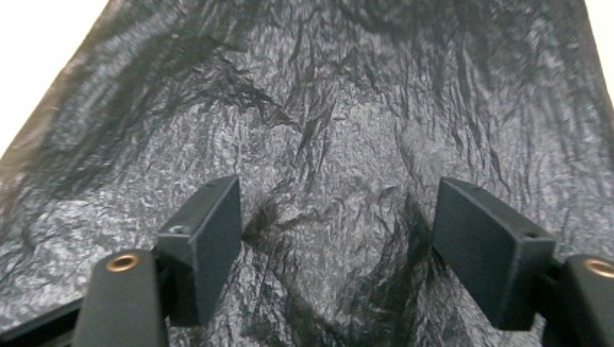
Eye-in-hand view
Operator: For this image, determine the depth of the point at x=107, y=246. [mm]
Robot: 94 mm
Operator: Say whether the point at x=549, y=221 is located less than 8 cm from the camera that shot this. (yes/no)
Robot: no
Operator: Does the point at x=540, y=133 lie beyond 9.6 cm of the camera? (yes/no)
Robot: yes
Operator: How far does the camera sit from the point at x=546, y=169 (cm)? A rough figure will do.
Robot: 13 cm
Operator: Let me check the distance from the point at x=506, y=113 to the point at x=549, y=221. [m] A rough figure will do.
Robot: 0.06 m
